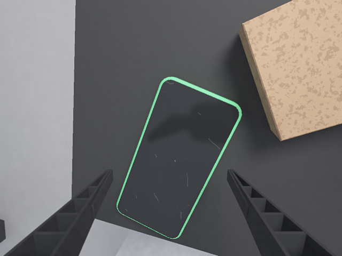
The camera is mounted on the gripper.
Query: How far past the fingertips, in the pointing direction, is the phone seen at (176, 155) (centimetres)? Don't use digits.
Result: Three centimetres
